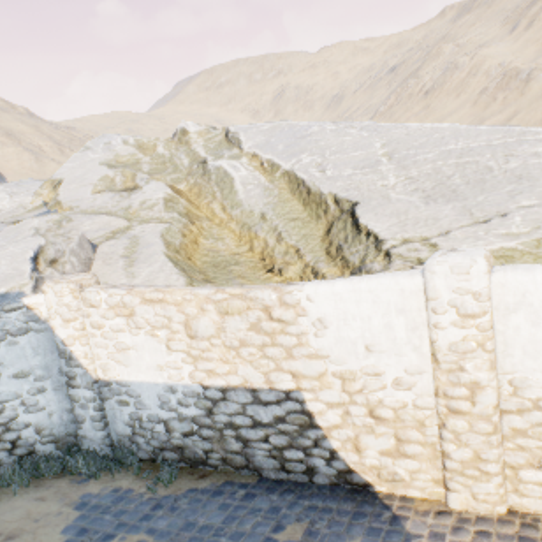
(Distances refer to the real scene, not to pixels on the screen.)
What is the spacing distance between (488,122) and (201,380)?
54665mm

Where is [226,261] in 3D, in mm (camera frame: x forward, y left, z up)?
(12798, 999, 204)

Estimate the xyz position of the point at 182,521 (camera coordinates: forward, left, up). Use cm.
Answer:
(778, 122, -348)

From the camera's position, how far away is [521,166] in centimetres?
1042

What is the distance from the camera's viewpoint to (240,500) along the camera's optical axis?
26.4ft

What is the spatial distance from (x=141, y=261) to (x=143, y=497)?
5250mm

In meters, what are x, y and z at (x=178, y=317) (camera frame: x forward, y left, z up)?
(8.56, 1.39, -0.72)

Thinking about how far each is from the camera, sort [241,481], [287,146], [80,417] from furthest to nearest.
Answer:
[287,146] → [80,417] → [241,481]

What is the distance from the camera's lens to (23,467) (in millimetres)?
9890

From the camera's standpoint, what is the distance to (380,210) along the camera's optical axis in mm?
10802

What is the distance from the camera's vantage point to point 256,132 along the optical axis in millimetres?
16349

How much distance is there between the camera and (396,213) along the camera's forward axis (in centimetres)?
1052

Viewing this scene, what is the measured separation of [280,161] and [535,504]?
9.72 m

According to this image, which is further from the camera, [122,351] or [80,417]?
[80,417]

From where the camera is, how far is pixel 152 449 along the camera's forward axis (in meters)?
9.49

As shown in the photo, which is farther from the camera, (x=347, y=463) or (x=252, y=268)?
(x=252, y=268)

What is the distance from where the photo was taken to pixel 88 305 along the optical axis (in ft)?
30.6

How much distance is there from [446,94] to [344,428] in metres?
71.0

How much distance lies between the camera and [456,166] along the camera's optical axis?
11.2 meters

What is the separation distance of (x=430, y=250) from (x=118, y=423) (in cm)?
602

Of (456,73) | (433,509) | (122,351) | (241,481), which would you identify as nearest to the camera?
(433,509)

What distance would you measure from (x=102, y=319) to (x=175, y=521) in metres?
3.38

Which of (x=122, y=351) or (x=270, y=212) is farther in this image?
(x=270, y=212)
